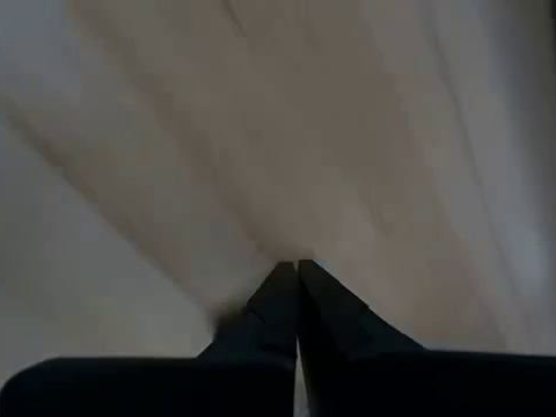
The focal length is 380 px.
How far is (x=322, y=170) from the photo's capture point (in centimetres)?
10.7

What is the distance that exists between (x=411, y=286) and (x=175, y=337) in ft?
0.279

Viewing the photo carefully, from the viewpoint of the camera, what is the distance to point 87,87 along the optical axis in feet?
0.260

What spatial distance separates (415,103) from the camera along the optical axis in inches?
4.24

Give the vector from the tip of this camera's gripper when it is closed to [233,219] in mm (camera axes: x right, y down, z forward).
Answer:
(-15, -16, -5)

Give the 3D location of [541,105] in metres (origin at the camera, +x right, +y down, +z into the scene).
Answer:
(0.082, -0.032, 0.123)

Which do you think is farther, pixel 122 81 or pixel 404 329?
pixel 404 329

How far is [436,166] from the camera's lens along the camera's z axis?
0.119m

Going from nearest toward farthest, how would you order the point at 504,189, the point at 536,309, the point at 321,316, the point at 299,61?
the point at 321,316, the point at 299,61, the point at 504,189, the point at 536,309

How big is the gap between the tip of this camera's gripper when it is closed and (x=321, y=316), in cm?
3.9

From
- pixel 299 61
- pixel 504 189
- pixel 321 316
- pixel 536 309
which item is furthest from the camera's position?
pixel 536 309

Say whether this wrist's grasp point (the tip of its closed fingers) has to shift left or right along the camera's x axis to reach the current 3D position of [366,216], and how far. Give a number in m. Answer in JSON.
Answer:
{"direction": "right", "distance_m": 0.025}

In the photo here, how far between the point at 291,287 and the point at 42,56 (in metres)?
0.073

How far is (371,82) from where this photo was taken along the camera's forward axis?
0.101 metres

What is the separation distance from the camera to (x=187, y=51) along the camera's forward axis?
0.272ft

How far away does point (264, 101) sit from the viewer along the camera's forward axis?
3.68 inches

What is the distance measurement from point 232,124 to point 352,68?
0.111 ft

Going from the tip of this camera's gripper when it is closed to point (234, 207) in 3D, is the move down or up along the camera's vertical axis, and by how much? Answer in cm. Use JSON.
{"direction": "up", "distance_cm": 1.9}

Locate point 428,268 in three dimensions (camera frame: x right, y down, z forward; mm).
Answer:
(53, 21, 138)

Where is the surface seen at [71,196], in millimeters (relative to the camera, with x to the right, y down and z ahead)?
(-50, -3, 88)

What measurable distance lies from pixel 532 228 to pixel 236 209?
0.376 ft

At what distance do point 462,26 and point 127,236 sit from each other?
0.104 metres

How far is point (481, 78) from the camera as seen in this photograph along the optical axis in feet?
0.364

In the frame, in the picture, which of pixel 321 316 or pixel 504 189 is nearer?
pixel 321 316

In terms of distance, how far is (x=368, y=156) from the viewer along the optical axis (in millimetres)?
110

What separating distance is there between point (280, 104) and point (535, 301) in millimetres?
148

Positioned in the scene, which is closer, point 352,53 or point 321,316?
point 321,316
